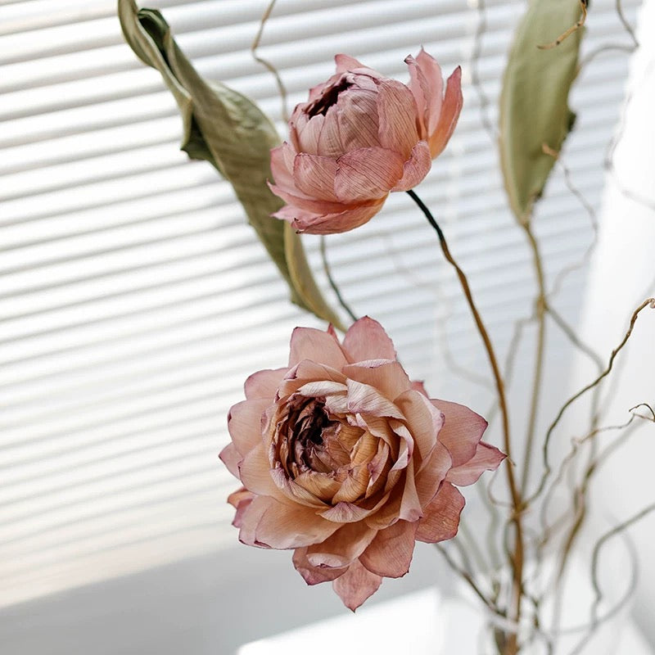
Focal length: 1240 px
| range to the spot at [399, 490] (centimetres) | 41.2 |
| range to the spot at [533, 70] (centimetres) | 54.8 |
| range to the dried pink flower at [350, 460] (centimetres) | 41.4 |
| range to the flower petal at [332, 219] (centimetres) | 42.3 |
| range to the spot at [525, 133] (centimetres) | 55.6 |
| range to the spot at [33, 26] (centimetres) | 60.0 |
